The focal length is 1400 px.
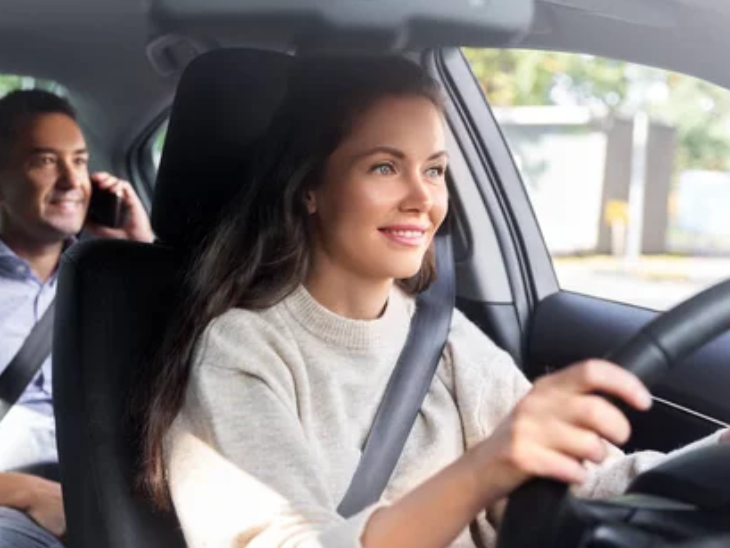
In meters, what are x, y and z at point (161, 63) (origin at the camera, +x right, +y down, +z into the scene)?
(-0.34, -0.35, 2.32)

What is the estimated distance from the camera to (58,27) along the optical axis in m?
2.52

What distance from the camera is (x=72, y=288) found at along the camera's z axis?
1.72m

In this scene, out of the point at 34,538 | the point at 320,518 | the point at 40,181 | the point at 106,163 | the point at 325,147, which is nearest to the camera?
the point at 320,518

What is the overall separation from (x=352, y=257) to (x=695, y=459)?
60 centimetres

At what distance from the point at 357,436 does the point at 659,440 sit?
326mm

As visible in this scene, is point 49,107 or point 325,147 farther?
point 49,107

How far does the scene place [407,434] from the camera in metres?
1.52

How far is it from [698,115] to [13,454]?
1.48 metres

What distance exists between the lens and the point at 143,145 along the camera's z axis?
129 inches

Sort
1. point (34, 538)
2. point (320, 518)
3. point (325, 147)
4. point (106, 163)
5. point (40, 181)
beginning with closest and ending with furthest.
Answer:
1. point (320, 518)
2. point (325, 147)
3. point (34, 538)
4. point (40, 181)
5. point (106, 163)

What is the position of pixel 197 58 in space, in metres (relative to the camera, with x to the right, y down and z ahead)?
(-0.22, -0.28, 1.81)

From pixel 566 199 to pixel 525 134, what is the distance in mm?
162

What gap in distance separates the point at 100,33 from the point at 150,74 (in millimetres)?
205

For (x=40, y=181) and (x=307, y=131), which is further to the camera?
(x=40, y=181)

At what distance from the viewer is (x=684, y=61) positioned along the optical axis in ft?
4.70

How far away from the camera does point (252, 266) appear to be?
1.60 meters

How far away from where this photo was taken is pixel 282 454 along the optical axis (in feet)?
4.59

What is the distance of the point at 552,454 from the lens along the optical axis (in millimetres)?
1028

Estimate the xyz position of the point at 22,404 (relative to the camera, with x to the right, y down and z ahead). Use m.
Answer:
(-0.66, 0.25, 2.68)

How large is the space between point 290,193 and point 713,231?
51cm

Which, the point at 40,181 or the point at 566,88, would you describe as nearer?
the point at 566,88

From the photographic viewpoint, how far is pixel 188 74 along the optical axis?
1.80 meters
